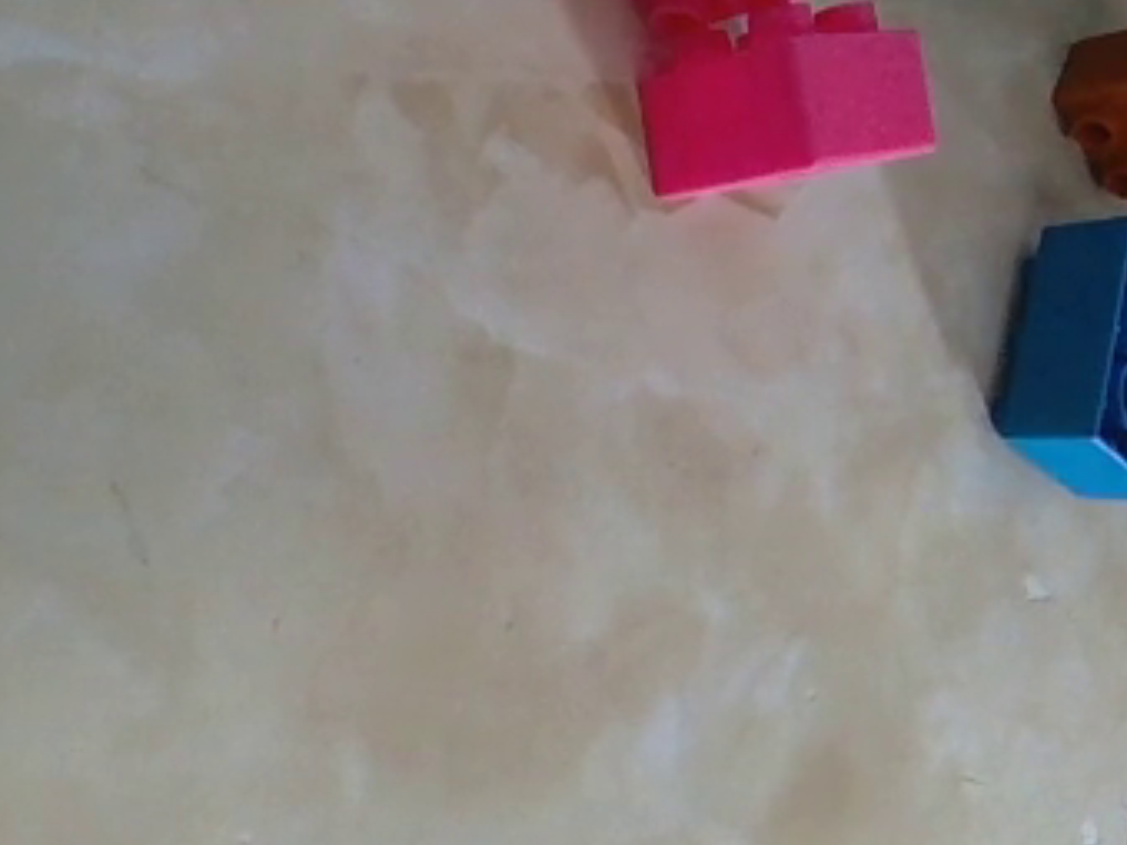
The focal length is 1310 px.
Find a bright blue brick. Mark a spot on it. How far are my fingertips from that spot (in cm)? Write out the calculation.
Where the fingertips would meet: at (484, 788), depth ≈ 9.4 cm
Bright blue brick: at (1105, 331), depth ≈ 24.9 cm
Forward = object depth − fingertip depth = 24.9 − 9.4 = 15.5 cm
Right of the fingertips ≈ 12.0 cm
Down from the fingertips ≈ -3.0 cm
Distance = √(forward² + right² + down²) = √(15.5² + 12.0² + (-3.0)²) = 19.8 cm
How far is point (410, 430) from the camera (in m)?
0.178
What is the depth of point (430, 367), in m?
0.181
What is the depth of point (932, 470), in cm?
24.9
